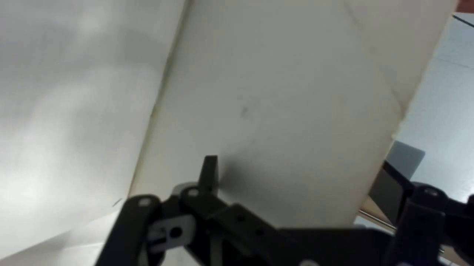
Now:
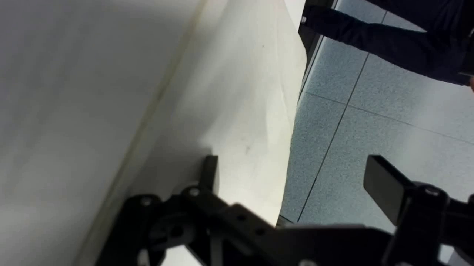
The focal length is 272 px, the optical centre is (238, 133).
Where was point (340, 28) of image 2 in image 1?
out of view
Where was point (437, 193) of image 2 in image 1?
on the gripper
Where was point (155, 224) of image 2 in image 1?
on the gripper
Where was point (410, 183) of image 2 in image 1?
on the gripper
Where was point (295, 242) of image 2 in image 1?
on the gripper
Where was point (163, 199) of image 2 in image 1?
on the gripper
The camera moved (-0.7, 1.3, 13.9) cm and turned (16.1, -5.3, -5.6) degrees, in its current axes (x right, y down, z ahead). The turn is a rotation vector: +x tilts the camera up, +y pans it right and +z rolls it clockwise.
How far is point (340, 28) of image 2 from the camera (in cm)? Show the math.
Match in image 1: out of view, so can't triangulate
Depth by eye: about 141.9 cm
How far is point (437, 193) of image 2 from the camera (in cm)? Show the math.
Match in image 1: it moves with the camera, so can't triangulate
Depth by eye: about 11.5 cm
